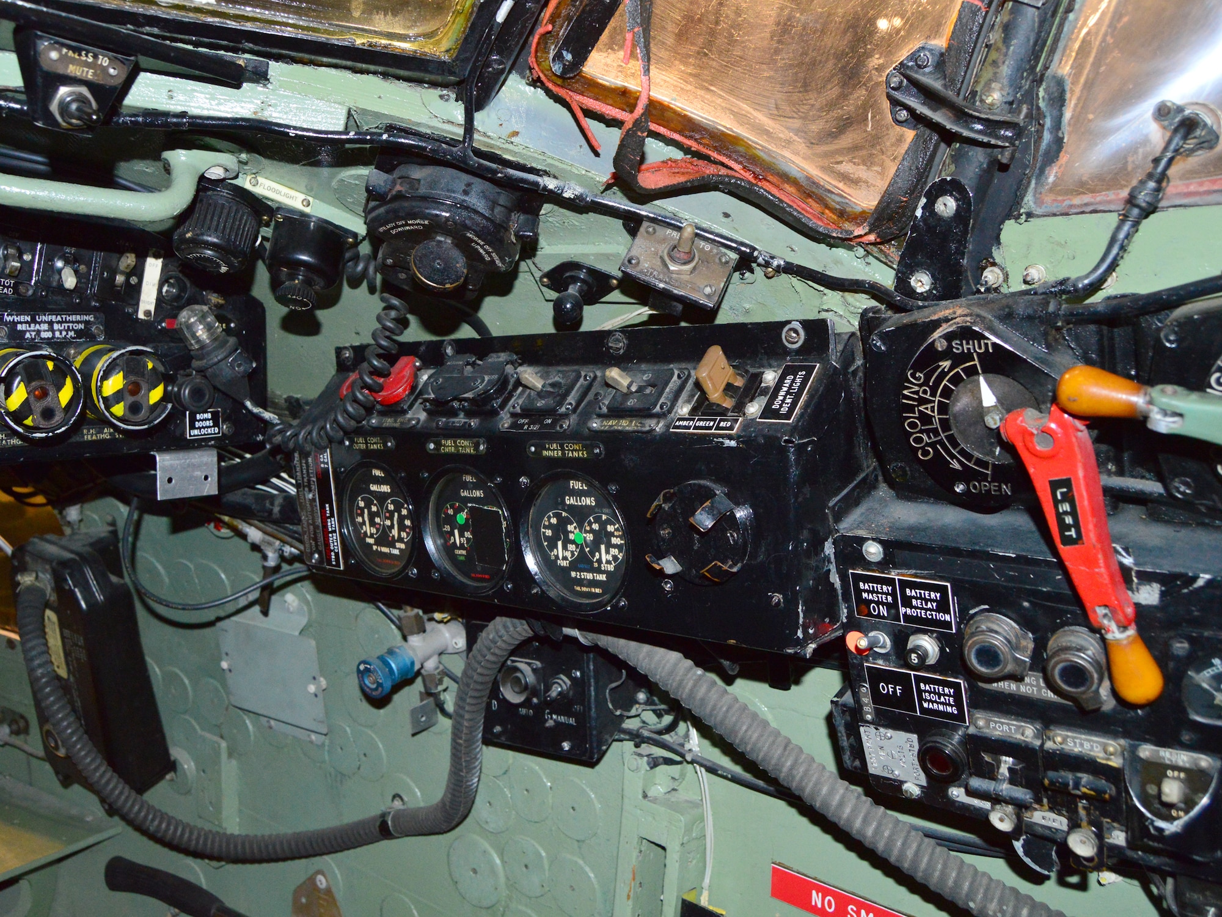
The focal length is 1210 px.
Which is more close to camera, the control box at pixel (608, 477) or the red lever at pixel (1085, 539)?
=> Going with the red lever.
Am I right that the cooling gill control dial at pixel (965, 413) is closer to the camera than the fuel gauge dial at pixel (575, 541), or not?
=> Yes
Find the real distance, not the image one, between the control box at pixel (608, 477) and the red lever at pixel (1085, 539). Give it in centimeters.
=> It's about 20.1 centimeters.
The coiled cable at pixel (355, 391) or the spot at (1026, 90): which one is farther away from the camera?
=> The coiled cable at pixel (355, 391) lies farther out.
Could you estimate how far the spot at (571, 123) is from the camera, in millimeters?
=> It's 539 millimeters away.
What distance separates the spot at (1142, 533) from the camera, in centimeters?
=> I'd say 46.0 centimeters.
